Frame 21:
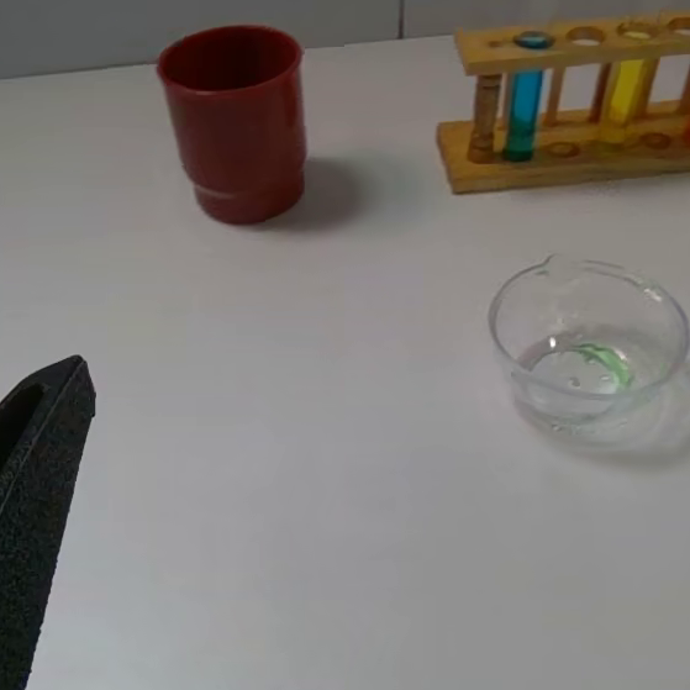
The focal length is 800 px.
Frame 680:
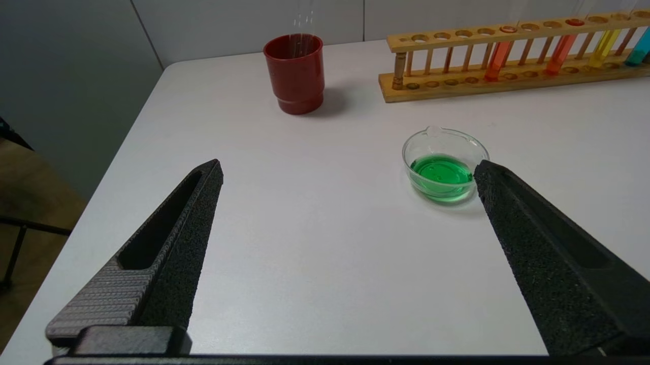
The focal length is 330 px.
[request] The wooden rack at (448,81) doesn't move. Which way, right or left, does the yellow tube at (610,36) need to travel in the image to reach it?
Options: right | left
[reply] left
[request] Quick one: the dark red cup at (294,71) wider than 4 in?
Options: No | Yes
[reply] No
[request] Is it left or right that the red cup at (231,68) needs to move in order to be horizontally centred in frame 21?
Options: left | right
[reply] right
